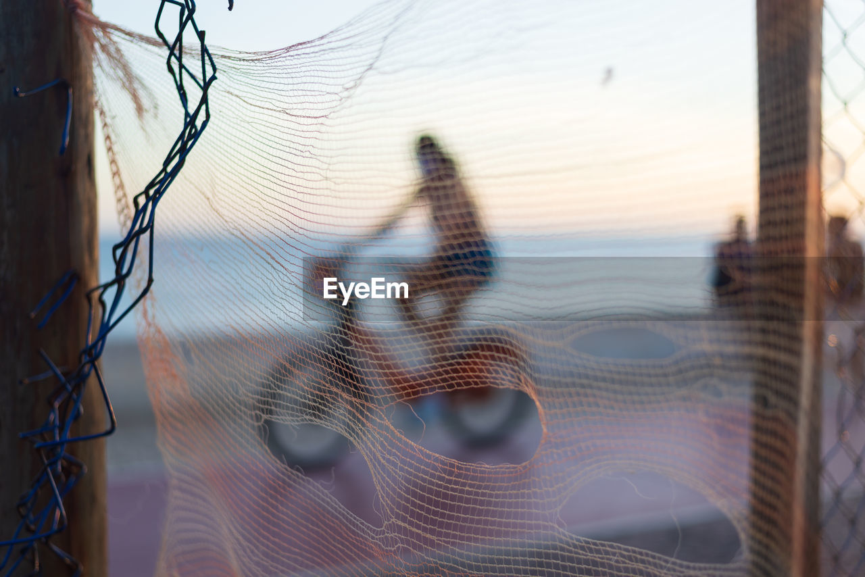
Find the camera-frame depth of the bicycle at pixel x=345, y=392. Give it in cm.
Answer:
I'd say 412.3 centimeters.
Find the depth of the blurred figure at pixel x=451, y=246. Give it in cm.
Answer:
I'd say 464.2 centimeters.
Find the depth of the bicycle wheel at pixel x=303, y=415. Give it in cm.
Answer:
I'd say 437.2 centimeters.
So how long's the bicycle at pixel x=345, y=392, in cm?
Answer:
Somewhere around 154.7 centimeters.
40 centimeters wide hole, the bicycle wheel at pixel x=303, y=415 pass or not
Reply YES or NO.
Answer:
NO
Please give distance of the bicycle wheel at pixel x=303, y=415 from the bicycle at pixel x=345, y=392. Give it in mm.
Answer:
Roughly 394 millimeters.
